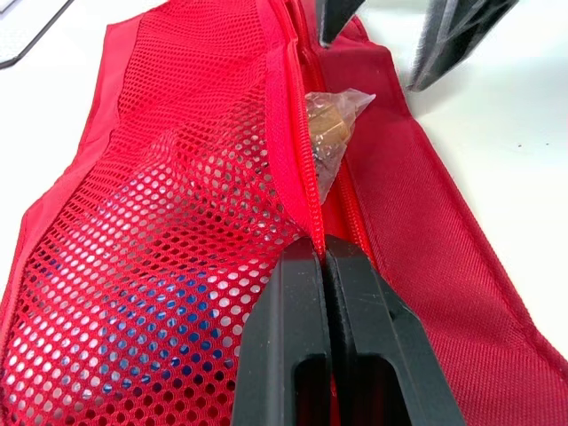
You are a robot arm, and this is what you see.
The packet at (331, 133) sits 12.7 centimeters from the camera.
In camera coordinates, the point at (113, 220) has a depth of 12.9 centimeters.
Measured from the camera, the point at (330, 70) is 16.0 centimeters away.
